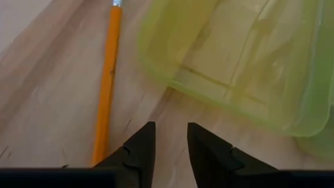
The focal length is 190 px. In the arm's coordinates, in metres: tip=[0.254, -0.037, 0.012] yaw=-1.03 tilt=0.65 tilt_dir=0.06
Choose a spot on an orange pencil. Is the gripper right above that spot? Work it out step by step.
Orange pencil: at (107, 79)
Where the gripper would land: (161, 134)
Offset right in the picture ≈ -0.037 m
Offset up in the picture ≈ 0.034 m
Picture right, in the arm's axes = (cos(yaw), sin(yaw)) = (cos(-1.03), sin(-1.03)) = (0.515, -0.857)
Picture up, in the arm's axes = (-sin(yaw), cos(yaw)) = (0.857, 0.515)
Move = offset right × picture right + offset up × picture up = -0.037 × (0.515, -0.857) + 0.034 × (0.857, 0.515) = (0.010, 0.049) m
Target = tip + move = (0.254, -0.037) + (0.010, 0.049) = (0.264, 0.012) m
Length of the move = √(0.010² + 0.049²) = 0.050 m
Lined up (within 0.02 m)? 0.050 ≥ 0.02, so no
